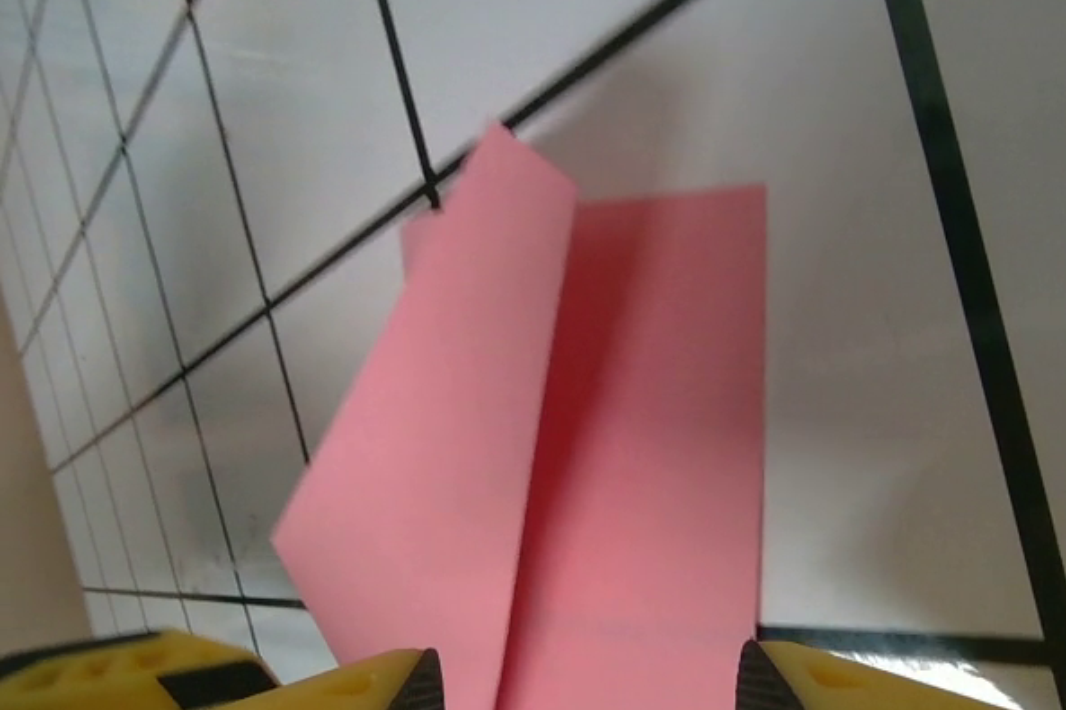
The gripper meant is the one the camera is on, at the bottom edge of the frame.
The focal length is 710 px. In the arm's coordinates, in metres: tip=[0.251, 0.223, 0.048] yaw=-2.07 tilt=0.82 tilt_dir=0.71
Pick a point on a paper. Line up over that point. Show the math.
Paper: pixel (633, 583)
Going straight down, the gripper lands at: (745, 591)
Error right in the picture ≈ -0.024 m
Error up in the picture ≈ -0.006 m
Picture right, in the arm's axes = (cos(yaw), sin(yaw)) = (cos(-2.07), sin(-2.07)) = (-0.479, -0.878)
Picture up, in the arm's axes = (-sin(yaw), cos(yaw)) = (0.878, -0.479)
Move = error right × picture right + error up × picture up = -0.024 × (-0.479, -0.878) + (-0.006) × (0.878, -0.479) = (0.006, 0.024) m
Target = tip + move = (0.251, 0.223) + (0.006, 0.024) = (0.257, 0.247) m
Distance to move = √(0.006² + 0.024²) = 0.025 m
Already lined up (within 0.02 m)? 0.025 ≥ 0.02, so no
